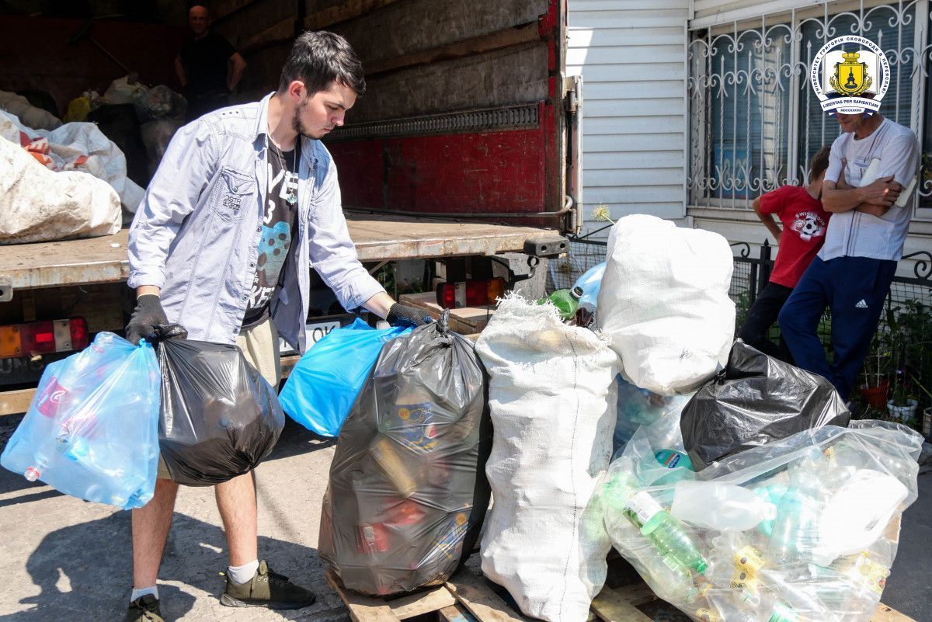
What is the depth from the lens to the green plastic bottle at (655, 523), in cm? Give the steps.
Edges: (609, 480), (706, 572)
Real span across the line of sight ≈ 34.6 cm
Span in the image = √((706 - 609)² + (572 - 480)²) = 134 px
Focal length ≈ 860 px
Depth = focal length × real span / span in the image = 860 × 34.6 / 134 = 222.1 cm
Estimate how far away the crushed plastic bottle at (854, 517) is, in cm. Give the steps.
Edges: (894, 476), (815, 561)
Real span across the line of sight ≈ 28.7 cm
Span in the image = √((894 - 815)² + (561 - 476)²) = 116 px
Depth = focal length × real span / span in the image = 860 × 28.7 / 116 = 212.8 cm
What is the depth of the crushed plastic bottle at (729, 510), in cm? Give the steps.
Edges: (673, 498), (775, 517)
Real span across the line of sight ≈ 25.9 cm
Span in the image = √((775 - 673)² + (517 - 498)²) = 104 px
Depth = focal length × real span / span in the image = 860 × 25.9 / 104 = 214.2 cm
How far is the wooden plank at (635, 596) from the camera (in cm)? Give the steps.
Edges: (613, 589), (658, 599)
Real span across the line of sight ≈ 13.1 cm
Span in the image = √((658 - 613)² + (599 - 589)²) = 46 px
Depth = focal length × real span / span in the image = 860 × 13.1 / 46 = 244.9 cm
